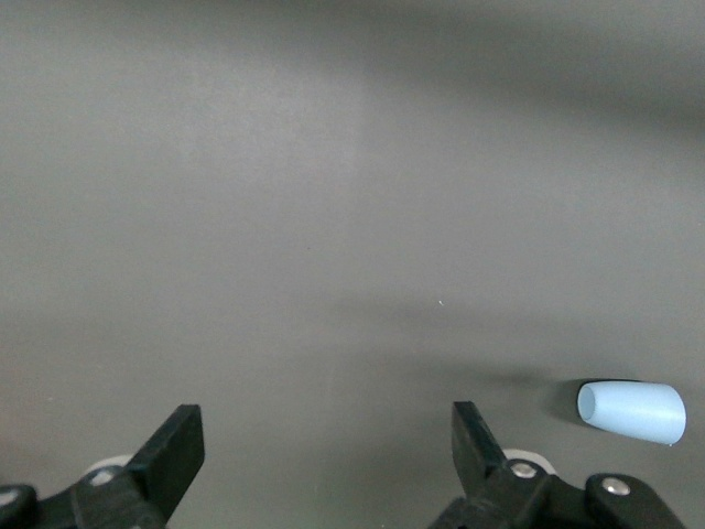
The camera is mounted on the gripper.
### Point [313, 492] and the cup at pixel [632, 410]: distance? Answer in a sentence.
I get 44.8 centimetres.

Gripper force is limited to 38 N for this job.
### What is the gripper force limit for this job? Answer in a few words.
38 N

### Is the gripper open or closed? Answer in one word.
Open

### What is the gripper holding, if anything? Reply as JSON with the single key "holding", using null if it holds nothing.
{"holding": null}

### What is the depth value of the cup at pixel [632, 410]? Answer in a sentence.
It's roughly 54.4 centimetres from the lens.

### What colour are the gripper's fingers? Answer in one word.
Black

